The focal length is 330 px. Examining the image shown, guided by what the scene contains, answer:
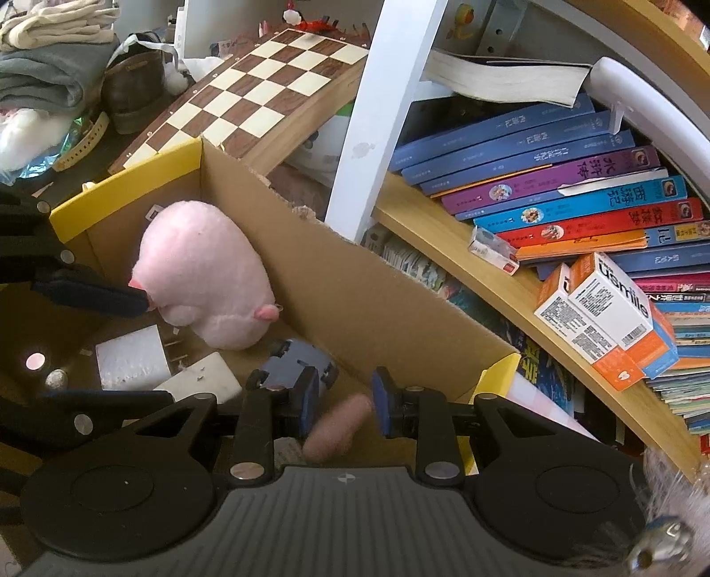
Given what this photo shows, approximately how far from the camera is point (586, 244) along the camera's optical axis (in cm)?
24.3

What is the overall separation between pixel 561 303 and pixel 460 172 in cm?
16.4

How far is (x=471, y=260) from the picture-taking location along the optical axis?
30.4 centimetres

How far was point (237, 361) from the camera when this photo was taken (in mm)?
229

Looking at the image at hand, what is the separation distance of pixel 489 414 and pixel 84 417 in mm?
123

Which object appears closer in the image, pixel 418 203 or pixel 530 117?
pixel 530 117

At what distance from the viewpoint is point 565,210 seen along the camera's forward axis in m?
0.258

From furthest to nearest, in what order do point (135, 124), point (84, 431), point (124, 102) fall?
point (135, 124)
point (124, 102)
point (84, 431)

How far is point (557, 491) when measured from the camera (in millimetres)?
43

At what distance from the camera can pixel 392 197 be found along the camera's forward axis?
0.333 meters

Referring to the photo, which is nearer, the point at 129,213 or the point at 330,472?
the point at 330,472

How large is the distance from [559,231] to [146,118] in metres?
0.460

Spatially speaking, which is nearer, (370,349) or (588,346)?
(370,349)

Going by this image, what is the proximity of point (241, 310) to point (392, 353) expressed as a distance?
9.7 centimetres

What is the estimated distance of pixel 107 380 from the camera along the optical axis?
0.553ft

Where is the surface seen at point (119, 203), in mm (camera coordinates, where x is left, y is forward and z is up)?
(140, 166, 58)

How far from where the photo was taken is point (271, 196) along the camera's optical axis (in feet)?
0.599

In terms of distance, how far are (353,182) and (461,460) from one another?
269 mm

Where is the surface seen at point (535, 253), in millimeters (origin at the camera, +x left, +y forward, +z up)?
(-186, 281, 41)

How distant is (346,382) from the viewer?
0.239 m

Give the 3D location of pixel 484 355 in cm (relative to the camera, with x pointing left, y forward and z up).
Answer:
(-7.0, 15.3, -3.0)

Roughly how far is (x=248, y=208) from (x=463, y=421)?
0.575ft

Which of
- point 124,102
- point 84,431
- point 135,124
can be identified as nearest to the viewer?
point 84,431
